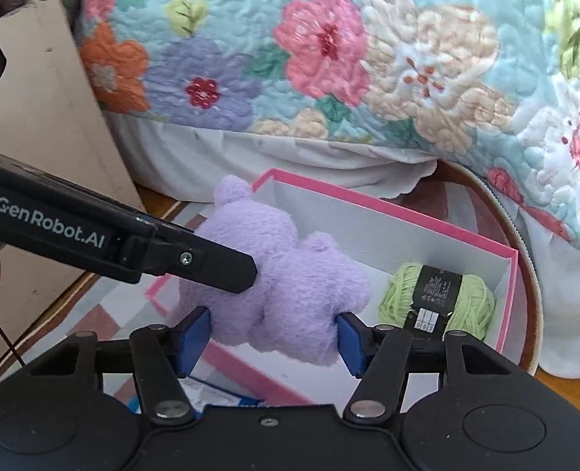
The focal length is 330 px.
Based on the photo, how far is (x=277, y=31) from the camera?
1.188 ft

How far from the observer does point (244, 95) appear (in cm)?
41.2

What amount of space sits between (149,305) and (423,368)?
383 mm

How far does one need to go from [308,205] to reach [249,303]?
0.255m

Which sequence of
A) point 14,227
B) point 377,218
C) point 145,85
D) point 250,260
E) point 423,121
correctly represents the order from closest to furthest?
point 14,227, point 250,260, point 423,121, point 377,218, point 145,85

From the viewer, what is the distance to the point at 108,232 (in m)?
0.085

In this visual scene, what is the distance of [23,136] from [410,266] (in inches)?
18.43

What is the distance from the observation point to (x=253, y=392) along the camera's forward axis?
289 mm

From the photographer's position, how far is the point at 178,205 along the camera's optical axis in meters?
0.526

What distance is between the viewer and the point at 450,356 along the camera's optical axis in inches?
2.97

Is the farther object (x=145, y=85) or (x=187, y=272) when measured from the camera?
(x=145, y=85)

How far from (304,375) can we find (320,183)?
0.657ft

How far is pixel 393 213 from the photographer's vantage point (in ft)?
1.049

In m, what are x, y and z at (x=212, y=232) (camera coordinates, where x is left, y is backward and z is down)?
(0.039, -0.165, -0.001)

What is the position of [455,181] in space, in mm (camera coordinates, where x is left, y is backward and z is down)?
(-198, -359, -63)

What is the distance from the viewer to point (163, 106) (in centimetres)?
42.6

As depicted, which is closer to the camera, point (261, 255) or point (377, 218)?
point (261, 255)
